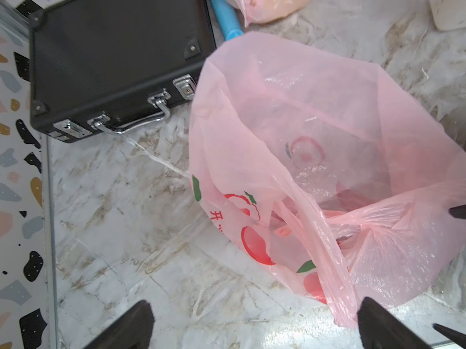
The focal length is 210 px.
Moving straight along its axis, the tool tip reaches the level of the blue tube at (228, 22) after 32.0 centimeters.
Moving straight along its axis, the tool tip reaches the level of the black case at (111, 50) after 29.0 centimeters.
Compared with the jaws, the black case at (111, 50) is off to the left.
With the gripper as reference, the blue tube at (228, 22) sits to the left.
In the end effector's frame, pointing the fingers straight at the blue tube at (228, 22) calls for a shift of 3.9 centimeters left and 16.0 centimeters up.
